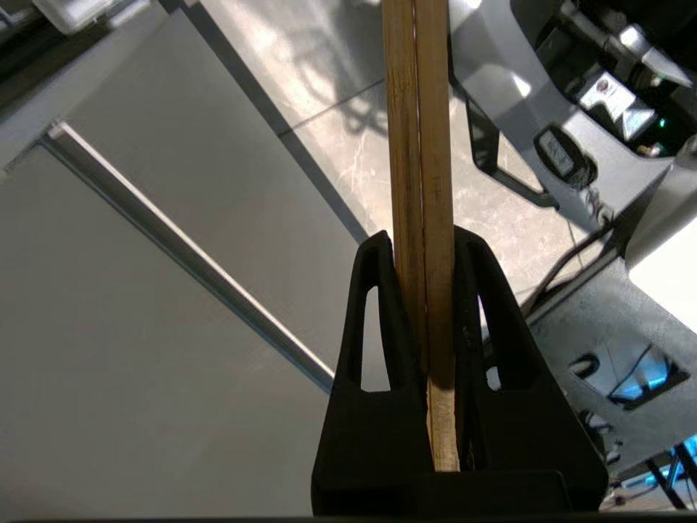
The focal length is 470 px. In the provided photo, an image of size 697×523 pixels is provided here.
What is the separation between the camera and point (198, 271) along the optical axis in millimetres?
450

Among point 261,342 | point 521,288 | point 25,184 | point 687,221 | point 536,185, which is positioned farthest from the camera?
point 521,288

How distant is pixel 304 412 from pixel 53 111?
357mm

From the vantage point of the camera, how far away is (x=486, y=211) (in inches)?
38.75

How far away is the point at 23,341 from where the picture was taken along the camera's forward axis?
11.48 inches

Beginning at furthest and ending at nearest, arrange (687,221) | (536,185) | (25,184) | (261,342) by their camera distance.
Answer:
(536,185) → (261,342) → (25,184) → (687,221)

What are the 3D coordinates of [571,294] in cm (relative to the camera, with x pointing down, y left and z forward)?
(2.1, -14.1, 29.1)

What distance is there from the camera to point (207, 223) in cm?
49.1

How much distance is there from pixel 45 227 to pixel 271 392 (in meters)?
0.243

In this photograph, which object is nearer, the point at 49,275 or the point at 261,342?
the point at 49,275

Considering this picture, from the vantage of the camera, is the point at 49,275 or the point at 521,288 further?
the point at 521,288

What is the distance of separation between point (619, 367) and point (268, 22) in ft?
2.238

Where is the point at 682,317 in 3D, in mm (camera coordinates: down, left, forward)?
(34, -199, 265)

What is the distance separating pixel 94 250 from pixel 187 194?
0.137 m

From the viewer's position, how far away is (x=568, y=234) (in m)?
1.037

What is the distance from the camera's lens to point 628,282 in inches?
10.68

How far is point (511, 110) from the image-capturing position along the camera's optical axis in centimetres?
55.9

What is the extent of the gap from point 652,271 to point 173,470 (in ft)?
1.100

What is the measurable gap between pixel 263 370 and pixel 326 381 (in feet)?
0.423

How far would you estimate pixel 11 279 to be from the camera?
0.996 feet

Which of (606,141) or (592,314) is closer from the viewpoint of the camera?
(592,314)

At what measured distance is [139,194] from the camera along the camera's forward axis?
0.426 m

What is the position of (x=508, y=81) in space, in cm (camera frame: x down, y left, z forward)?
(-20.7, -18.4, 53.4)
